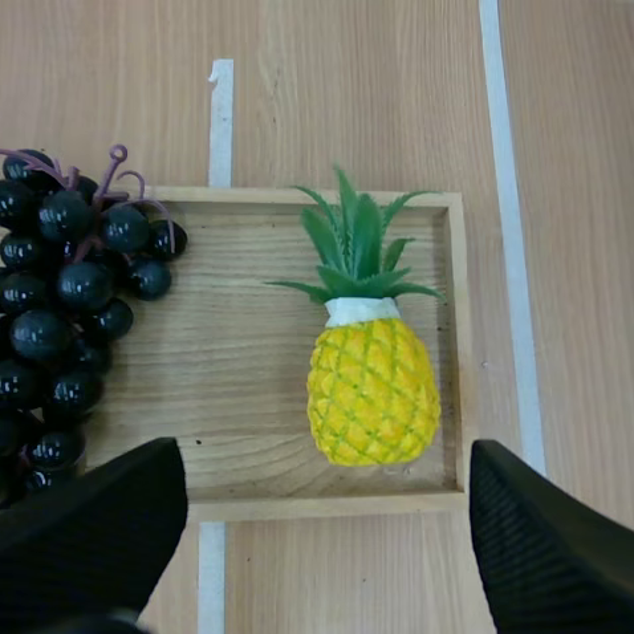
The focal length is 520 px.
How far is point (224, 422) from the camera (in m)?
0.25
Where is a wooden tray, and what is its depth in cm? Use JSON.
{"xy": [243, 356], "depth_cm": 26.0}
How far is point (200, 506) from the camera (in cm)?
23.1
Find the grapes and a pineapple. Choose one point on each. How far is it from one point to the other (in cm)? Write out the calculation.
Grapes: at (49, 318), depth ≈ 20.6 cm
Pineapple: at (369, 385), depth ≈ 20.6 cm
Difference across the image ≈ 13.1 cm
Depth difference = 20.6 − 20.6 = 0.0 cm
Total distance = √(difference across the image² + depth difference²) = √(13.1² + 0.0²) = 13.1 cm
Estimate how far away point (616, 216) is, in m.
0.31
